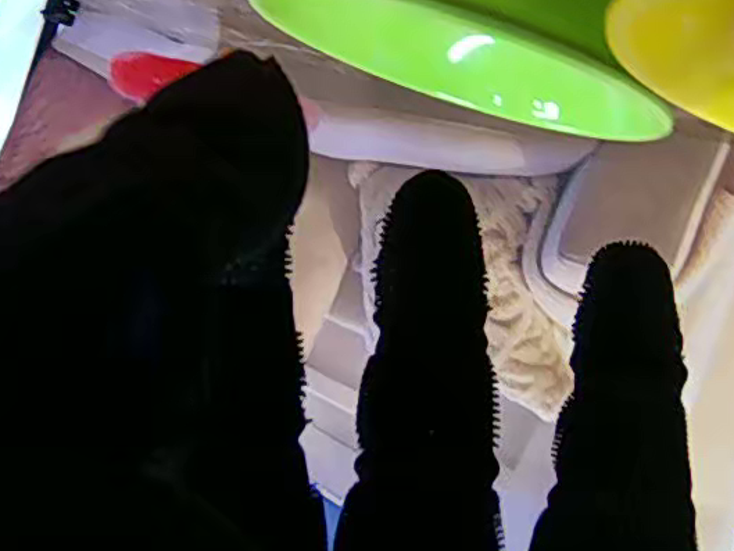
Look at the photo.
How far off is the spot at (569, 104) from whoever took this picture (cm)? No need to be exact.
Looks like 28 cm.
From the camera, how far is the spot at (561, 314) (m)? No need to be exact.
Maybe 0.52 m.
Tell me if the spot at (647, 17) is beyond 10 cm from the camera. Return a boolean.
True
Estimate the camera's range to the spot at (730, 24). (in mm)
Around 165 mm.
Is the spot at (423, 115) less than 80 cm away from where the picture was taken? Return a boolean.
True
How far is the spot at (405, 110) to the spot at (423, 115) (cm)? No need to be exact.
I'd say 2 cm.
